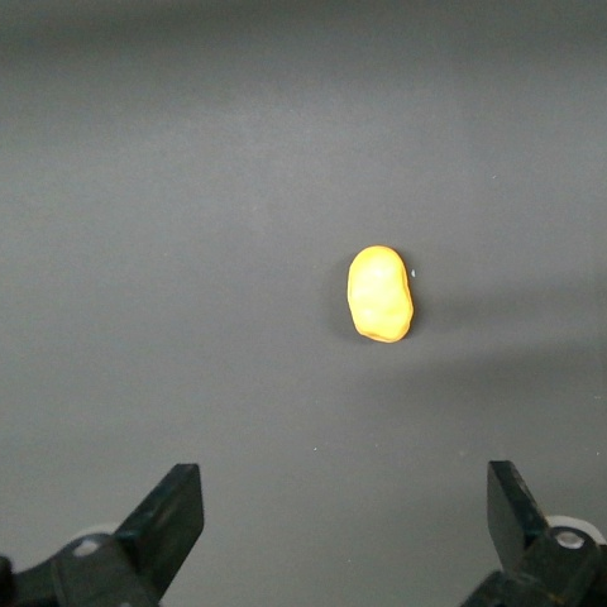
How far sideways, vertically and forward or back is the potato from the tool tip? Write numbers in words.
Fourteen millimetres to the right, fifty-two millimetres up and two hundred eighty-six millimetres forward.
